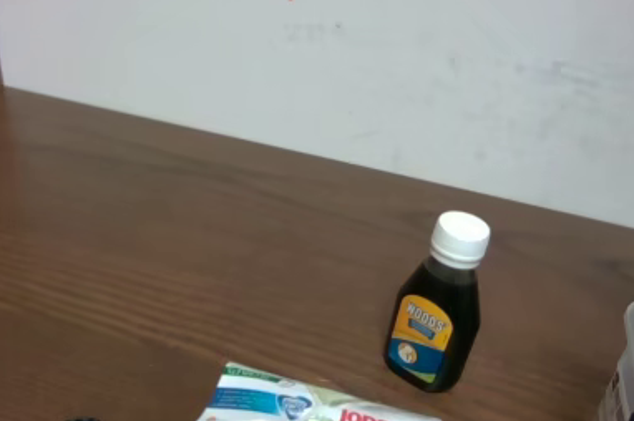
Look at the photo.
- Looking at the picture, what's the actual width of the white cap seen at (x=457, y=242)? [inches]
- Close to 1.2 in.
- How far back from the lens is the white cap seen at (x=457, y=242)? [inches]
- 11.4 in, roughly.
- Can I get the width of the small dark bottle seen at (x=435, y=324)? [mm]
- Close to 46 mm.
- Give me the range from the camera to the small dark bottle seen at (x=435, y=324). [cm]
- I'd estimate 31.4 cm.
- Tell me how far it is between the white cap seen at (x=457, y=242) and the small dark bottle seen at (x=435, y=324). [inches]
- Straight line: 2.1 in.
